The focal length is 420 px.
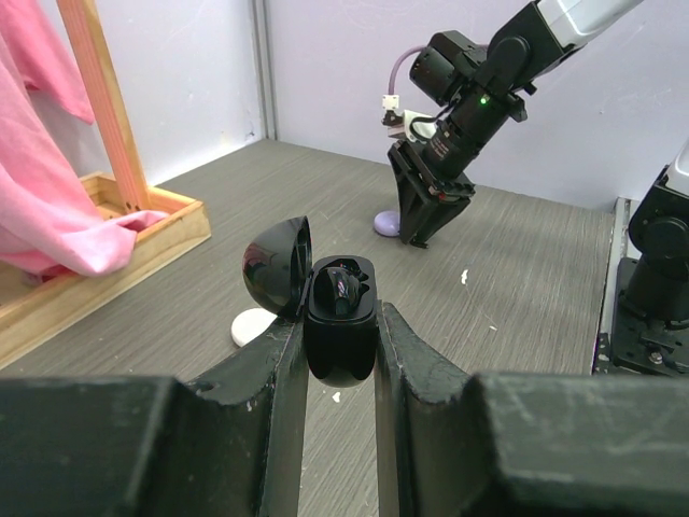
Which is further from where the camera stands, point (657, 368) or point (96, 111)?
point (96, 111)

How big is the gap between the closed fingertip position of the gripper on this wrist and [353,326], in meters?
0.041

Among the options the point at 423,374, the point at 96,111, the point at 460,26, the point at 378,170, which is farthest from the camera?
the point at 378,170

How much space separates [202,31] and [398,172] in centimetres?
50.6

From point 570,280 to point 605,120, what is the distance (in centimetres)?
30.7

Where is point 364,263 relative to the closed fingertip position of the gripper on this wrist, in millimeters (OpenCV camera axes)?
(9, -16, -9)

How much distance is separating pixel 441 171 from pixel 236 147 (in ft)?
1.803

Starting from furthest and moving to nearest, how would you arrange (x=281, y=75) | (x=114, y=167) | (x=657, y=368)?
(x=281, y=75)
(x=114, y=167)
(x=657, y=368)

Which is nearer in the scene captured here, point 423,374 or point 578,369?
point 423,374

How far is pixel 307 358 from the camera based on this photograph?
0.392 feet

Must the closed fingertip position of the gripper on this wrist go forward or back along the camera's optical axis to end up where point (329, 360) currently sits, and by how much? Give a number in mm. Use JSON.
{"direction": "back", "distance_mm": 36}

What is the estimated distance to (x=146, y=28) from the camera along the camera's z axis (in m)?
0.677

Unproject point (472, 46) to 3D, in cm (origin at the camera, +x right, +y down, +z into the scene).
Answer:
(14.1, -23.7, 46.4)

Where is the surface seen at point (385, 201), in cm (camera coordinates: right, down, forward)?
(6.7, -9.6, 68.8)

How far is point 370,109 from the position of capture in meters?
0.837

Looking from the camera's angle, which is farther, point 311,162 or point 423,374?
point 311,162

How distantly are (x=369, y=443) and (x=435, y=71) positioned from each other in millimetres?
386

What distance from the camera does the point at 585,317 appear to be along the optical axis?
1.497ft

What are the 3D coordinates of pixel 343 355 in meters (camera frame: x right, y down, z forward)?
(0.000, 0.025, 0.112)

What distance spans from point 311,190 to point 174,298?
32.3cm

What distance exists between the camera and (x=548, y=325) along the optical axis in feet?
1.460

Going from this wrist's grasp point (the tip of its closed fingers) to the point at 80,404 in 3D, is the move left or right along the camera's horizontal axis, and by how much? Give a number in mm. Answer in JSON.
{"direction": "left", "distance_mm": 19}

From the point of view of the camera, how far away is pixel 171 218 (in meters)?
0.528

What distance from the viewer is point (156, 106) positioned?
2.393 ft

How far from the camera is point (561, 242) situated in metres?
0.583

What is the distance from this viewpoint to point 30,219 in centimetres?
34.3
